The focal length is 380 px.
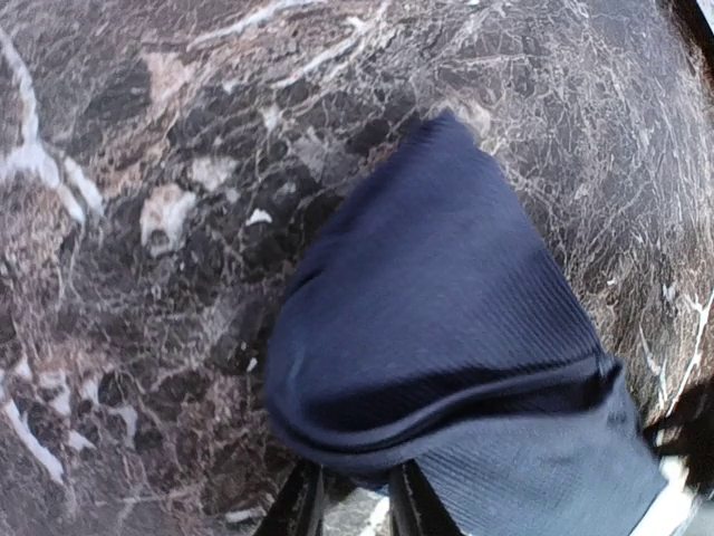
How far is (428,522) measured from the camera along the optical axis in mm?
61

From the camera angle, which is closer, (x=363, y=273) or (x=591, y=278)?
(x=363, y=273)

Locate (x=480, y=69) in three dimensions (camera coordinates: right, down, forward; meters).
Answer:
(0.043, -0.064, 0.107)

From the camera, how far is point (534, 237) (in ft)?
0.365

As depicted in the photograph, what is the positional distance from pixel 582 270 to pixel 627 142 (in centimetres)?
7.1

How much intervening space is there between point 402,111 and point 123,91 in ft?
0.243

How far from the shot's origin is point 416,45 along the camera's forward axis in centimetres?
10.0

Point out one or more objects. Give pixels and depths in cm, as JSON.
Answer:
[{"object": "navy underwear", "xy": [445, 324], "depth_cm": 10.1}]

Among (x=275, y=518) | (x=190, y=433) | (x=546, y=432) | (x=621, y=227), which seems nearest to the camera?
(x=275, y=518)

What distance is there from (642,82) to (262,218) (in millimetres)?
200

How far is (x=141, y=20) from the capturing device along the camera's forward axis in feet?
0.249

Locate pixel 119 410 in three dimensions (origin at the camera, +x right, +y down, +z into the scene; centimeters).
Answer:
(-5.7, 3.5, 7.9)

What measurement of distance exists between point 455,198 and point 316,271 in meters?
0.043

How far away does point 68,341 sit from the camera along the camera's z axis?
0.246 ft

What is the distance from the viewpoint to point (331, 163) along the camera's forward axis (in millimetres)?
94

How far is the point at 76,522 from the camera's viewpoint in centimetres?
7.4

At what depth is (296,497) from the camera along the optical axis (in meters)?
0.072

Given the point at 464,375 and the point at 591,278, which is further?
the point at 591,278
